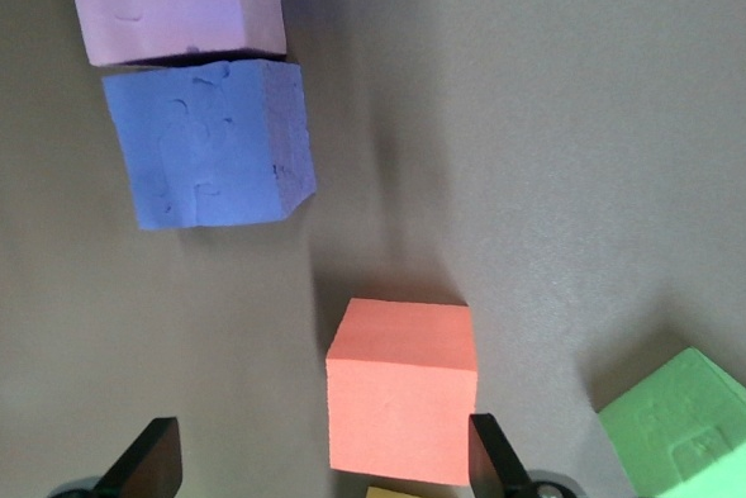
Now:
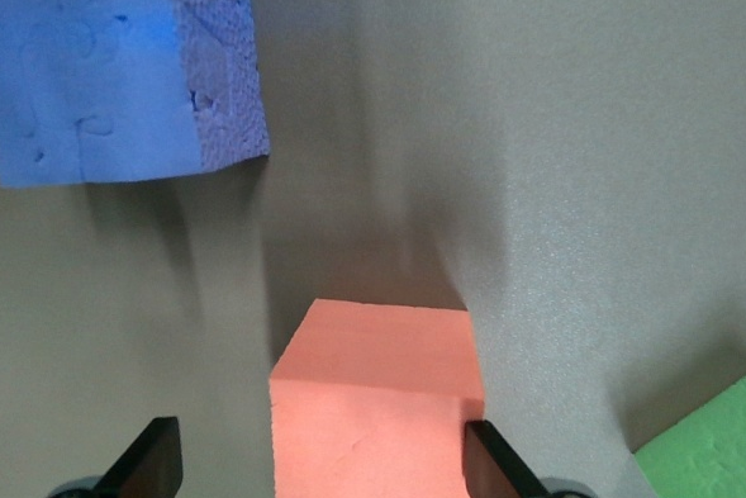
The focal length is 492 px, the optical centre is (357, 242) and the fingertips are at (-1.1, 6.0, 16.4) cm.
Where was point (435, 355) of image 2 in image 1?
[443, 340]
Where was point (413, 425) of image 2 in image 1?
[428, 390]
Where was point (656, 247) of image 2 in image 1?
[610, 258]
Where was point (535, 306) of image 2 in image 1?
[519, 302]
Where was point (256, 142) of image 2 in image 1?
[308, 186]
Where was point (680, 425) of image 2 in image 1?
[631, 391]
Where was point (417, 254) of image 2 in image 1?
[428, 263]
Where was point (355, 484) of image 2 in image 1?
[388, 431]
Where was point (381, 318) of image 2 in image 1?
[402, 313]
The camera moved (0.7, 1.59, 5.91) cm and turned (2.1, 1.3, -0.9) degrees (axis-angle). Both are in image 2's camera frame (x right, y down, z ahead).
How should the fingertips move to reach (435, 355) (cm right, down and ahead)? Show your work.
Match in image 1: (443, 340)
Lens distortion: small
With the camera's turn undone = (443, 340) rotated by (-2.1, -1.3, 0.9) degrees = (430, 360)
Parallax in x = 430 - 435 = -5 px, too small to triangulate
Estimated depth ≈ 15.7 cm
Right of the camera = (x - centre x) * depth / focal length = (435 - 357) * 15.7 / 492 = 2.5 cm
Down from the camera = (y - centre y) * depth / focal length = (355 - 242) * 15.7 / 492 = 3.6 cm
From the fingertips = (right, down, depth) - fingertips = (2.5, 3.6, 15.7) - (-1.1, 6.0, 16.4) = (3.6, -2.4, -0.7) cm
Is that point where the fingertips would close? no
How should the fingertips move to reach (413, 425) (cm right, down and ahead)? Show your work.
Match in image 1: (428, 390)
Lens distortion: small
With the camera's turn undone = (428, 390) rotated by (-2.1, -1.3, 0.9) degrees = (415, 410)
Parallax in y = 410 - 425 = -15 px
Pixels from centre = 410 - 242 = 168 px
Depth = (focal length * move down - pixels from centre * move ahead) / parallax = (492 * 1.59 - 168 * 5.91) / (-15) = (782.28 - 992.88) / (-15) = -210.6 / (-15) = 14.0 cm
Right of the camera = (x - centre x) * depth / focal length = (413 - 357) * 14.0 / 492 = 1.6 cm
Down from the camera = (y - centre y) * depth / focal length = (425 - 242) * 14.0 / 492 = 5.2 cm
From the fingertips = (right, down, depth) - fingertips = (1.6, 5.2, 14.0) - (-1.1, 6.0, 16.4) = (2.7, -0.8, -2.4) cm
Is that point where the fingertips would close? maybe
